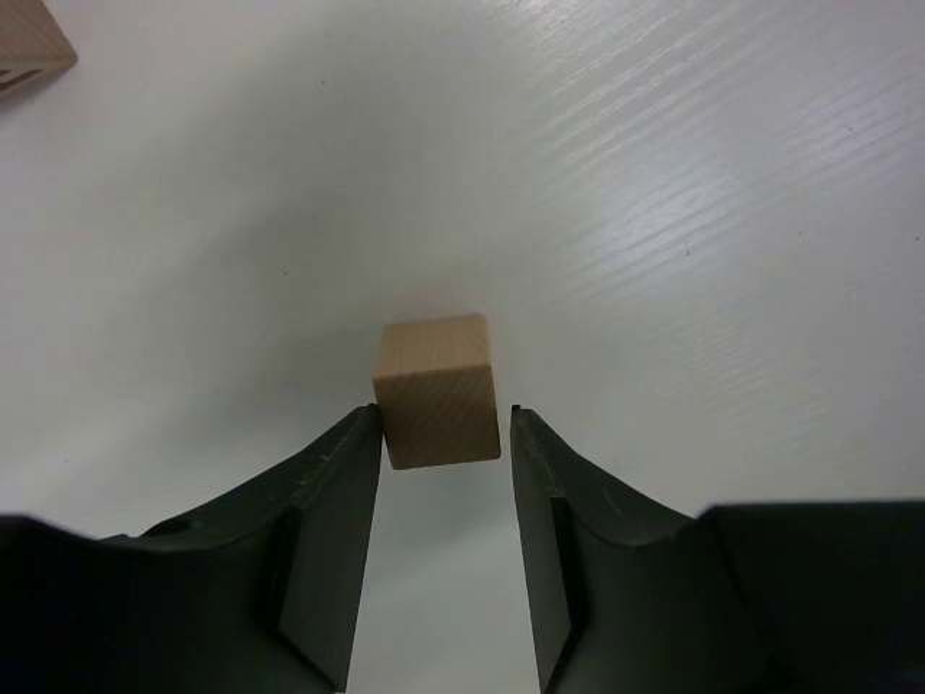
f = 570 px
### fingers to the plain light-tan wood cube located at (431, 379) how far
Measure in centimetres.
1.6 cm

